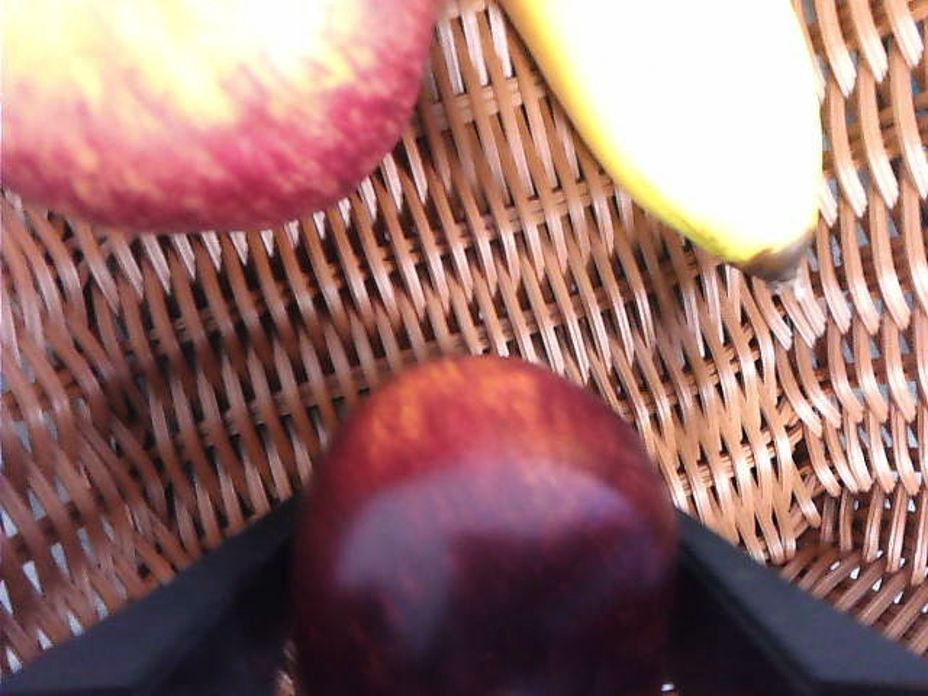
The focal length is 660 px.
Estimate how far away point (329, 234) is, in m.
0.13
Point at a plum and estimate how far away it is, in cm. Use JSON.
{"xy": [486, 529], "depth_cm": 7.8}
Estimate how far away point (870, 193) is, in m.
0.12
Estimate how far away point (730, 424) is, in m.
0.14
